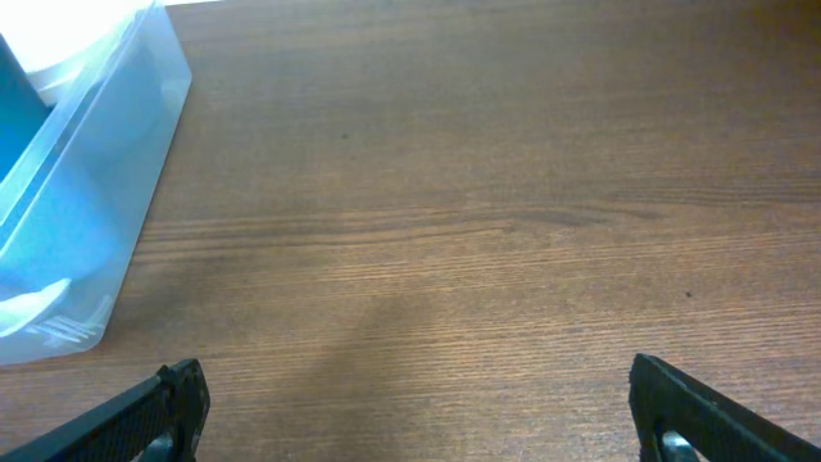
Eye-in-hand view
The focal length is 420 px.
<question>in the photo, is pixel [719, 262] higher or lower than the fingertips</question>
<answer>higher</answer>
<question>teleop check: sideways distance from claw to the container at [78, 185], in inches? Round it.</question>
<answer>7in to the left</answer>
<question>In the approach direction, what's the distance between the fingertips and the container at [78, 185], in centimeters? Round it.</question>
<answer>14cm</answer>
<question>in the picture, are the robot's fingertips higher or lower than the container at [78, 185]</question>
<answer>lower</answer>
